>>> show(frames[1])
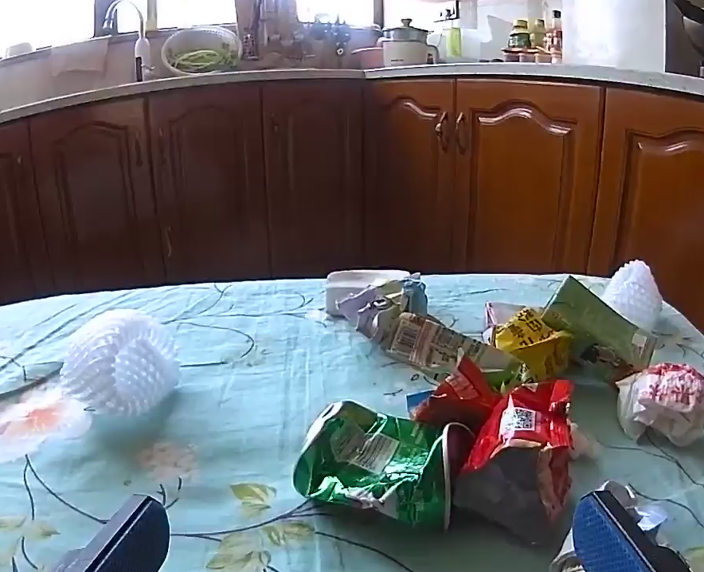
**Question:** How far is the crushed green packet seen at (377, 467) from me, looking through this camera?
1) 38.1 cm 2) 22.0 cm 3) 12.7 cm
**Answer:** 2)

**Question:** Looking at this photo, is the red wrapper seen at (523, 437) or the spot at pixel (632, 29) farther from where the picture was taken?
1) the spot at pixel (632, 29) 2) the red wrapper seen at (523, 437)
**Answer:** 1)

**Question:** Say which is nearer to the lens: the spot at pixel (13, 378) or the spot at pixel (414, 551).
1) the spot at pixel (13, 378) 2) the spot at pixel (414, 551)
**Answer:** 2)

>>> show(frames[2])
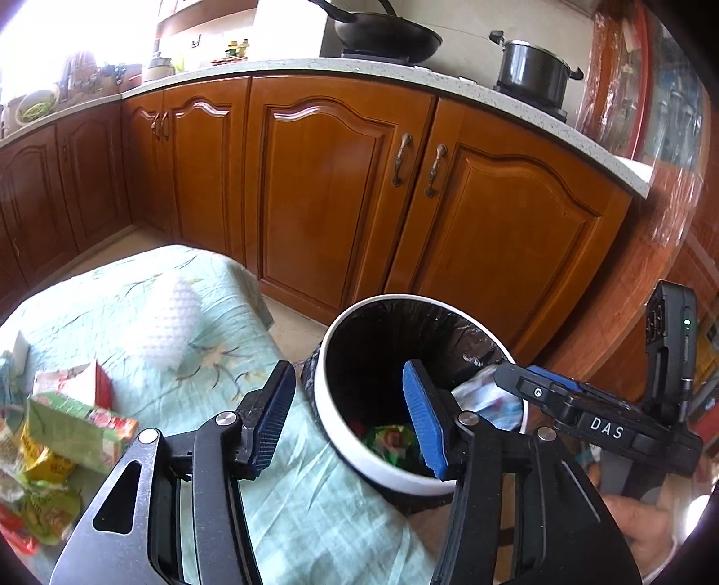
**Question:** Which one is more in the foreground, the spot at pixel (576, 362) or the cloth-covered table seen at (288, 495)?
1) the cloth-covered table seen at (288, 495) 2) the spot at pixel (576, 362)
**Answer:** 1)

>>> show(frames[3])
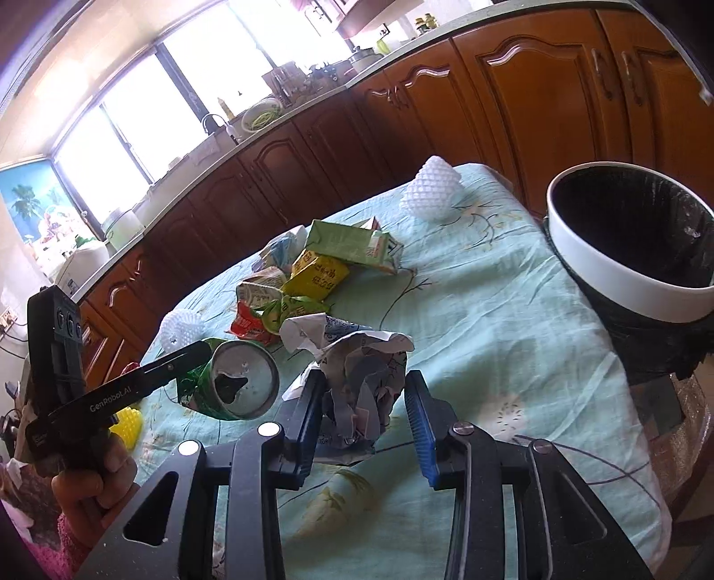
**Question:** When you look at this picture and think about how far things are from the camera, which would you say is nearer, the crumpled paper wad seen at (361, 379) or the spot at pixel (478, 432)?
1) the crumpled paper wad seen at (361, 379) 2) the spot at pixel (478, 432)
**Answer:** 2)

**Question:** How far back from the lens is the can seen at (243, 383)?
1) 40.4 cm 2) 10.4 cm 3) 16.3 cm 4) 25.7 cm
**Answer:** 3)

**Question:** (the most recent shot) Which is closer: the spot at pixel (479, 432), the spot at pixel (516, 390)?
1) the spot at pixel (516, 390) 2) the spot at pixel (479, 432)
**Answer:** 2)

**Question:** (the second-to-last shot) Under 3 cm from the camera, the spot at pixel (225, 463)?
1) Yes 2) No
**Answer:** 2)

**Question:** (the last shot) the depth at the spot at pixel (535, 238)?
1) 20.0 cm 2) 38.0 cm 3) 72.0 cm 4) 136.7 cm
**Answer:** 1)

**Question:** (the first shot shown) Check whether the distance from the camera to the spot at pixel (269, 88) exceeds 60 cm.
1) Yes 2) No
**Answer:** 1)

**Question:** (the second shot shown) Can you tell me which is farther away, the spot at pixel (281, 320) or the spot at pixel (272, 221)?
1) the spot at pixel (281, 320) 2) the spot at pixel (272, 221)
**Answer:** 1)

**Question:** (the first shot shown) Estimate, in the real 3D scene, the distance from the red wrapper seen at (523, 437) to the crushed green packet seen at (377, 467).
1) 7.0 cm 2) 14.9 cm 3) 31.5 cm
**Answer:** 1)

